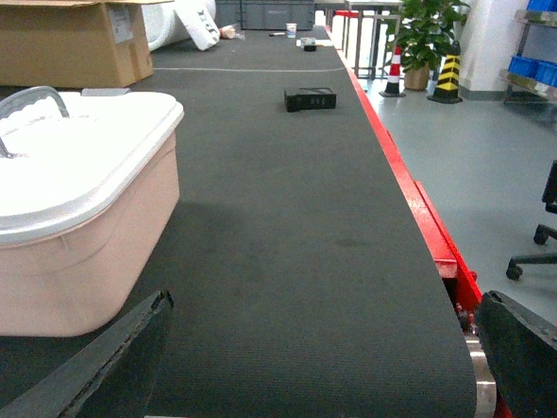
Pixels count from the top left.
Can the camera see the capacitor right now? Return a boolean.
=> false
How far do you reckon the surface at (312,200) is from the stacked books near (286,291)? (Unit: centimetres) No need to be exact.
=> no stacked books visible
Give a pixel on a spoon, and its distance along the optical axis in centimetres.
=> no spoon in view
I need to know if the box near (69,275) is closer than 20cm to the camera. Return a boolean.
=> false
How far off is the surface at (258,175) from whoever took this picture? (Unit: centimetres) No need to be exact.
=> 67
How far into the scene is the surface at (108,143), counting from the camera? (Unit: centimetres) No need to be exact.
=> 37
